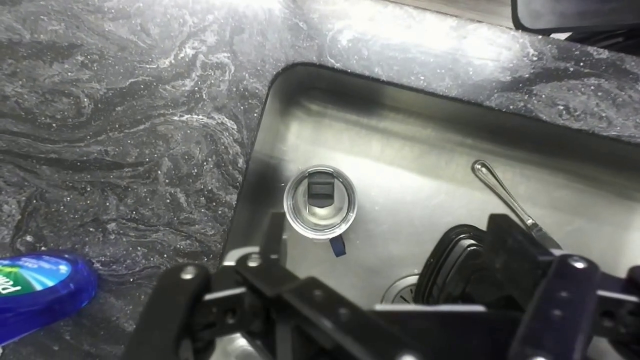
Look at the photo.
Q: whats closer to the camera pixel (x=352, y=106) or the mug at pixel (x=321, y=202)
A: mug at pixel (x=321, y=202)
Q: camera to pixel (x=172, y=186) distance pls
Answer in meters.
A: 0.413
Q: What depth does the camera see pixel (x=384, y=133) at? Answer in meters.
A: 0.533
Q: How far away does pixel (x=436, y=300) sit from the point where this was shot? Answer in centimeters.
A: 49.7
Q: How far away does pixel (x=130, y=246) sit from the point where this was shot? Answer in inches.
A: 16.4
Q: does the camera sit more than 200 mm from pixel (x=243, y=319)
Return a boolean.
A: False
